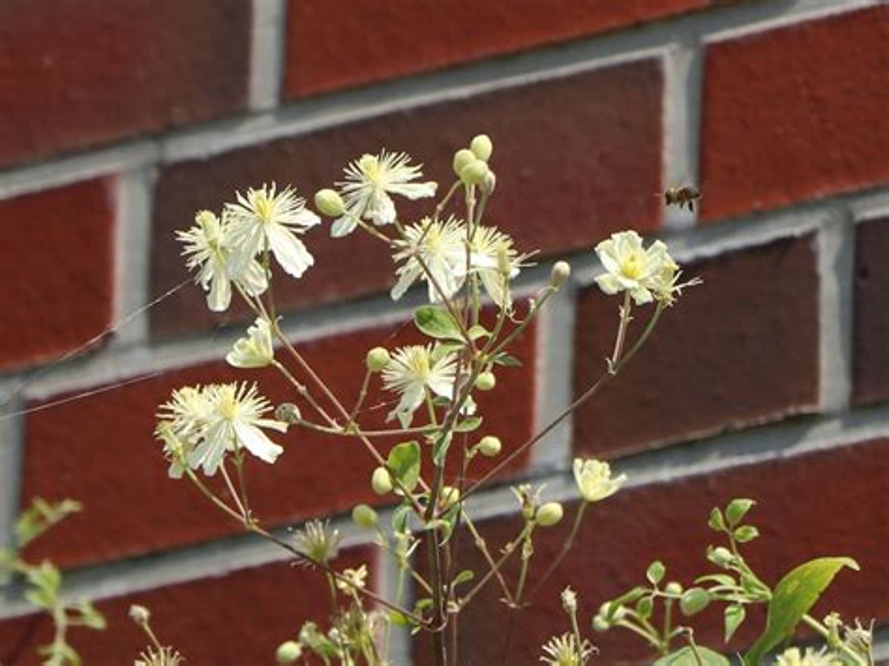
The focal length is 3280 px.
(1) How long is the red brick at <274, 488> physically? A rough figure will do. Answer in a sentence.
Solution: I'd say 0.24 m.
(2) What is the true length of the flower cluster at <214, 426>, not its size in pixels? A rough figure will do. Answer in a sentence.
Solution: That's around 0.05 m.
(3) What's the distance to the red brick at <274, 488> from the camera position? A rough figure will do. Answer in a sentence.
Solution: The red brick at <274, 488> sits about 1.48 m away.
